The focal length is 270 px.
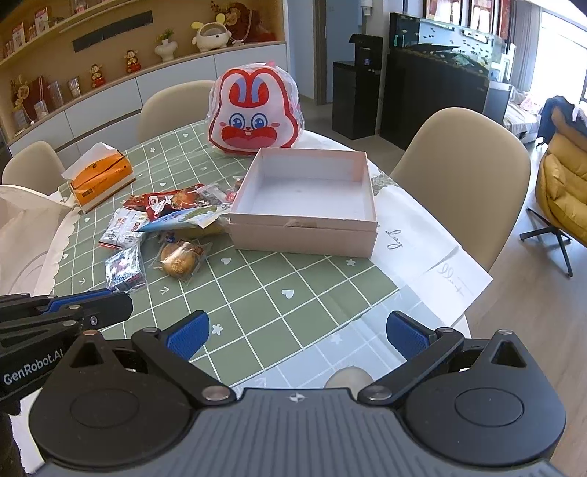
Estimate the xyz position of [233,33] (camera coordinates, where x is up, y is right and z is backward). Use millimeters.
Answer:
(1265, -368, -1225)

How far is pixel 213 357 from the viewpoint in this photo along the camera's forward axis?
0.28 meters

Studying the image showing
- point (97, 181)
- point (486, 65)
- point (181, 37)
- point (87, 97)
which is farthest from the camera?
point (486, 65)

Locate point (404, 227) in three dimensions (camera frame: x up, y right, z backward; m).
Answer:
(0.033, 0.176, -0.419)

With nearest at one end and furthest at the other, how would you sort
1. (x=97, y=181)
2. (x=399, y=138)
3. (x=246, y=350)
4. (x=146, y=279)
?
(x=246, y=350)
(x=146, y=279)
(x=97, y=181)
(x=399, y=138)

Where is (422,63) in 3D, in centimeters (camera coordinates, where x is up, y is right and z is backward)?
(142.0, 97.4, -158.9)

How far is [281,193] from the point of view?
0.49 meters

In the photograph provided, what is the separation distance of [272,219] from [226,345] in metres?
0.17

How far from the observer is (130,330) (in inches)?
11.94

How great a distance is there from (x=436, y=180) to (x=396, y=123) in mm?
1819

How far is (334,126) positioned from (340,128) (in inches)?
3.14

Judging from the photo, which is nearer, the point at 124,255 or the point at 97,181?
the point at 124,255

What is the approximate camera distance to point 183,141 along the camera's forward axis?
65.5cm

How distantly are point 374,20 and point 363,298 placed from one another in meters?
2.48

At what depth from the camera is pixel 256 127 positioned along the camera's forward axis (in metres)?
0.54

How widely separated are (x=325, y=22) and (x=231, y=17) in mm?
1860

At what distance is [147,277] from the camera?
366 millimetres

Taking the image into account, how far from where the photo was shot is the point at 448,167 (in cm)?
65.1

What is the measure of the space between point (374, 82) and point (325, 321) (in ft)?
7.81

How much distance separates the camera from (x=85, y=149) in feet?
3.48

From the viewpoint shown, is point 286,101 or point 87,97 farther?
point 87,97

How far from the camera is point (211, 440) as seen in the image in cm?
4.0

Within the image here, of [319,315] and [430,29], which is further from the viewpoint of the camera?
[430,29]
